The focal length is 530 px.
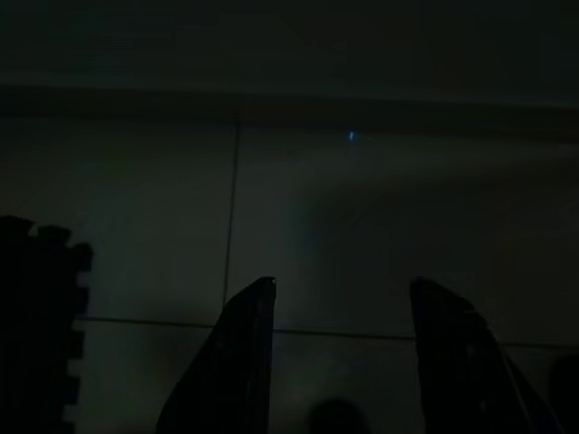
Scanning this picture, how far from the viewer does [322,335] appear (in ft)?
2.091

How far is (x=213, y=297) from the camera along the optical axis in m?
0.652

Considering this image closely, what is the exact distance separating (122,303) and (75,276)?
0.064 meters

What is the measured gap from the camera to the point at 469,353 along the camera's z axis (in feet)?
0.259

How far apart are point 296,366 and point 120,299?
0.232 m

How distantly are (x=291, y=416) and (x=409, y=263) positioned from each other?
0.762 ft

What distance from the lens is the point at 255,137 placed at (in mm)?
694

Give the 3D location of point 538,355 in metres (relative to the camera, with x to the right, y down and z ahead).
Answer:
(0.298, 0.166, 0.620)

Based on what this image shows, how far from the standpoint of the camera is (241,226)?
26.44 inches

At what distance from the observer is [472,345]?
0.080 m

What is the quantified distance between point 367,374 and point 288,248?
17.9cm

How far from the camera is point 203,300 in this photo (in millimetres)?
651

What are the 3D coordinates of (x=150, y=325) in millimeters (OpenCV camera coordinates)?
(-168, 133, 646)

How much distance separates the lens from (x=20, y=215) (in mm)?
682

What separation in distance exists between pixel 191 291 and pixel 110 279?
0.337ft

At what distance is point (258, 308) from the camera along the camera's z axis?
0.301 ft

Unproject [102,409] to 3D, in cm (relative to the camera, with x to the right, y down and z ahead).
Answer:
(-22.2, 23.0, 62.8)
